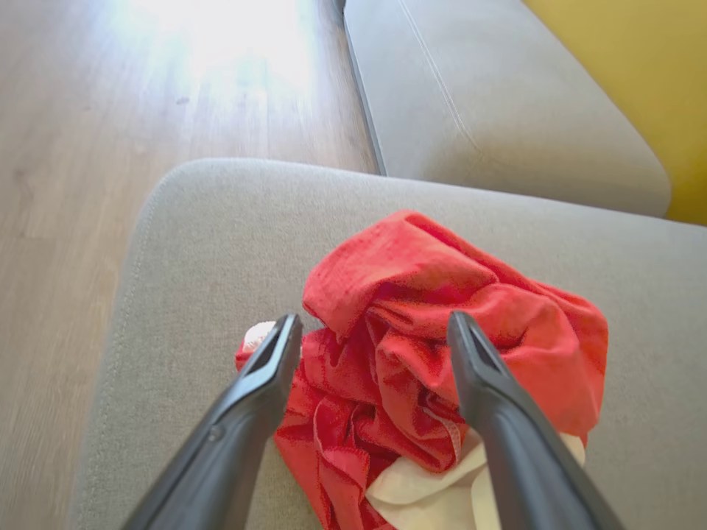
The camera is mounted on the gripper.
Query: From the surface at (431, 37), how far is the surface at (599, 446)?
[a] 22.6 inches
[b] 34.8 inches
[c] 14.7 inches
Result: [b]
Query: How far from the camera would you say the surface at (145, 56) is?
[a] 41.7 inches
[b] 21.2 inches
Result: [a]
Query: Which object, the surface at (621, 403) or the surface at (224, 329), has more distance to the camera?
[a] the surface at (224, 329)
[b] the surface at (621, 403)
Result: [b]
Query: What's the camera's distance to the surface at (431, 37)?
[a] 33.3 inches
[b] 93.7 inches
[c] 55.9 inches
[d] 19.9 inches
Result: [a]
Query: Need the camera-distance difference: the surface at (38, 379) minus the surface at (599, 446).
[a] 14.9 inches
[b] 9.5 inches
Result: [b]
